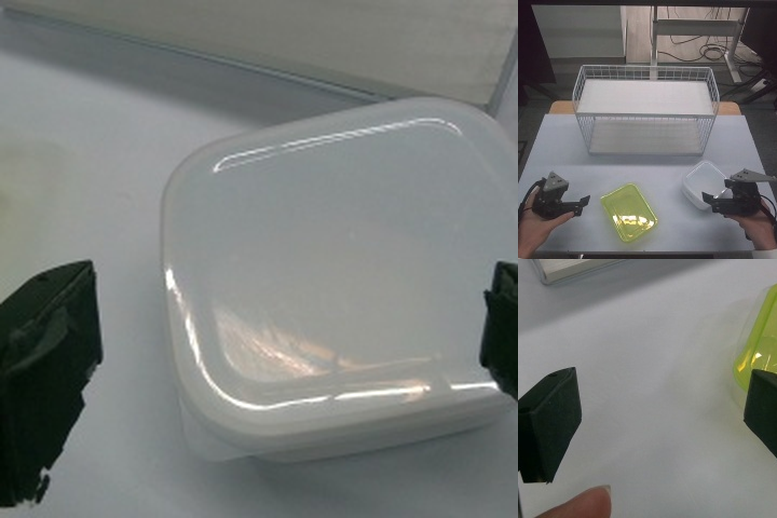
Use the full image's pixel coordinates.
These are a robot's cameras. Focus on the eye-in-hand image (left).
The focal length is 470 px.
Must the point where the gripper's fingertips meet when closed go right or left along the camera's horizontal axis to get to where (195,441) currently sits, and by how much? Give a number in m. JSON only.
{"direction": "left", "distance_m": 0.033}

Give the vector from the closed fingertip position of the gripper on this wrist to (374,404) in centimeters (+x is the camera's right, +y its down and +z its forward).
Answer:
(2.5, 3.3, 1.5)

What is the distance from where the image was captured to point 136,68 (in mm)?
329

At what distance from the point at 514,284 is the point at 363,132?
104 mm

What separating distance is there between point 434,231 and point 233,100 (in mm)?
188

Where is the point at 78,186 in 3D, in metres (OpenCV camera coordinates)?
(-0.107, -0.043, 0.275)

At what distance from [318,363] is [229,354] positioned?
2.6cm

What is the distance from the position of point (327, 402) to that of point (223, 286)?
0.047 meters

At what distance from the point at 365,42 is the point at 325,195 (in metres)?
0.170

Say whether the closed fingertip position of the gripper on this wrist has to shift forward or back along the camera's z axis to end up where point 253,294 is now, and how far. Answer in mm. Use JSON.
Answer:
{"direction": "forward", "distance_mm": 33}

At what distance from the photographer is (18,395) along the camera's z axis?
0.065 m

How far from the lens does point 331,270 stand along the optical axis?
14.7 cm

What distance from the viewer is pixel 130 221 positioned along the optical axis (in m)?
0.256

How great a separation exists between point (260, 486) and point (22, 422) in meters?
0.135

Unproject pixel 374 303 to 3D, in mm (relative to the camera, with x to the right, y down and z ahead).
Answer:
(34, 13, 140)

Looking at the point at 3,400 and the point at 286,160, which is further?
the point at 286,160

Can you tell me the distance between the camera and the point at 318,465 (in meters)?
0.181

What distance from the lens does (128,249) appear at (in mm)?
246

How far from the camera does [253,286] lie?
147 mm

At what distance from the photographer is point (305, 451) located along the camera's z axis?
0.176 meters

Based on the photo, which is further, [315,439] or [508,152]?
[508,152]

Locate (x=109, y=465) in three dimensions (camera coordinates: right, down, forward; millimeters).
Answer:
(-61, 84, 190)

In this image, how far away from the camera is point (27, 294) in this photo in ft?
0.262

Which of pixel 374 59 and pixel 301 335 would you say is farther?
pixel 374 59

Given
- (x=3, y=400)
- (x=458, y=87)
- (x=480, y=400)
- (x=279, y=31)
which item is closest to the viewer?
(x=3, y=400)

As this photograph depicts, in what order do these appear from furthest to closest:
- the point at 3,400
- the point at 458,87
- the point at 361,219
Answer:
the point at 458,87, the point at 361,219, the point at 3,400

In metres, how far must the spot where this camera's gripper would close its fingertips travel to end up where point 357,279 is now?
0.040
